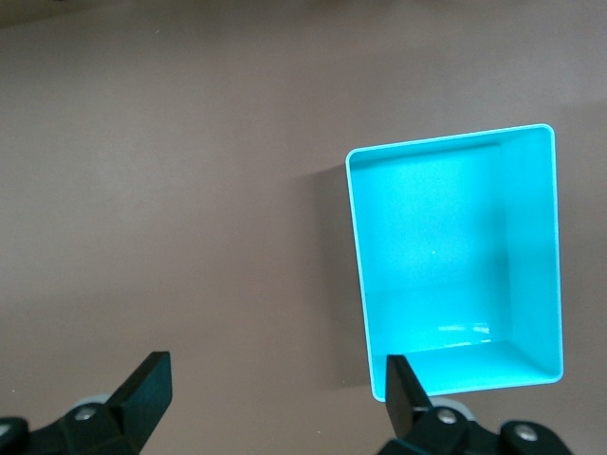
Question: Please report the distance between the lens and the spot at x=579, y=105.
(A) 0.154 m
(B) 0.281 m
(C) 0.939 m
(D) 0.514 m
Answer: D

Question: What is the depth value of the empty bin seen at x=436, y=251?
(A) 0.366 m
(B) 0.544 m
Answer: B

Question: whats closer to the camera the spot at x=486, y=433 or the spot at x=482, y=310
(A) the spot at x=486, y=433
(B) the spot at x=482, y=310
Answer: A

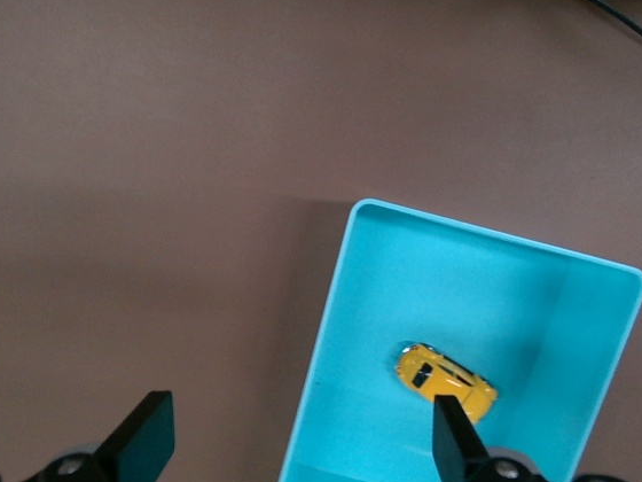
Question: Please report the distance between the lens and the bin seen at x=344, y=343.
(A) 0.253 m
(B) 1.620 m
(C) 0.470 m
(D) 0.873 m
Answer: C

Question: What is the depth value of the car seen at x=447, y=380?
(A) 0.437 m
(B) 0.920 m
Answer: A

